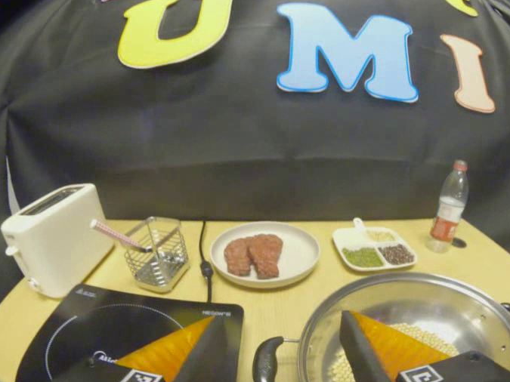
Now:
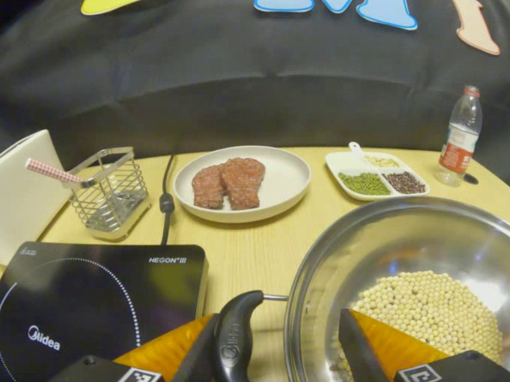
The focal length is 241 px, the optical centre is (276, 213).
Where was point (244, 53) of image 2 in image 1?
[269, 139]
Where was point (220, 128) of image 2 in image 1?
[246, 203]
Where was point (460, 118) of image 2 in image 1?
[449, 192]
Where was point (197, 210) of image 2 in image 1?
[230, 276]
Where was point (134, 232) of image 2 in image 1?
[177, 288]
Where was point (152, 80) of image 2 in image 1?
[189, 155]
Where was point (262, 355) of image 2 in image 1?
[279, 381]
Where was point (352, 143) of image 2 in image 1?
[356, 219]
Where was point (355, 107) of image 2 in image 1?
[360, 186]
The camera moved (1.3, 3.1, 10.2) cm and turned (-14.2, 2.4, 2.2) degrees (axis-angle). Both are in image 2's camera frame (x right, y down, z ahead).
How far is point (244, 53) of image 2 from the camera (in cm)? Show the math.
In image 1: (269, 139)
Lens distortion: too large to triangulate
Depth ≈ 36.0 cm
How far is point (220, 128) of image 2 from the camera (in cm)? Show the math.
In image 1: (246, 203)
Lens distortion: too large to triangulate
Depth ≈ 46.4 cm
